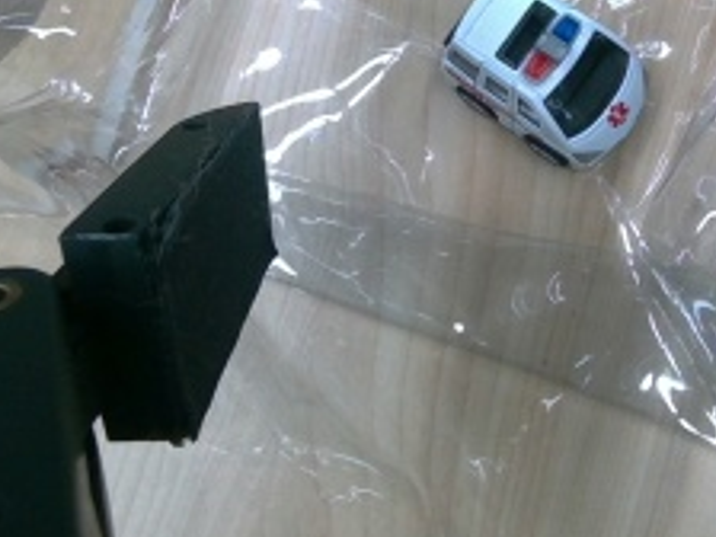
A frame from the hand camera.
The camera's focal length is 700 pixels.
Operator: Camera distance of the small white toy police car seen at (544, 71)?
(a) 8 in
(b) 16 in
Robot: (a) 8 in
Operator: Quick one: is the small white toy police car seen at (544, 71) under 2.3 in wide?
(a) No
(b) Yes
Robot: (b) Yes
